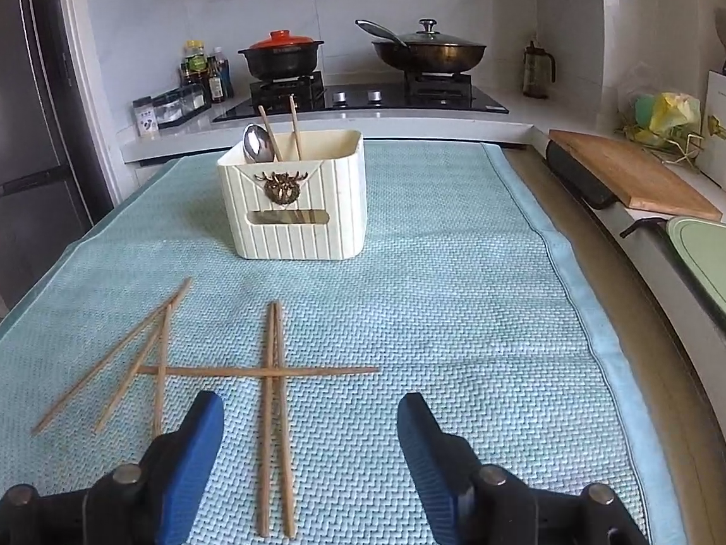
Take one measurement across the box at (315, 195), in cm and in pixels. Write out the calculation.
Actual span ≈ 16.3 cm
Edge pixels: (224, 200), (365, 193)
Span in the image = √((365 - 224)² + (200 - 193)²) = 141 px
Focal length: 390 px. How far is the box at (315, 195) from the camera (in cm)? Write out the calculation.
Depth = focal length × actual span / span in the image = 390 × 16.3 / 141 = 45.1 cm
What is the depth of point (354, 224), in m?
0.438
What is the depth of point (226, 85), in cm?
126.0
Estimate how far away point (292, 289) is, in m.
0.422
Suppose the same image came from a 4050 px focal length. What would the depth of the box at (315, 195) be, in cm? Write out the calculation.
Depth = focal length × actual span / span in the image = 4050 × 16.3 / 141 = 468.2 cm
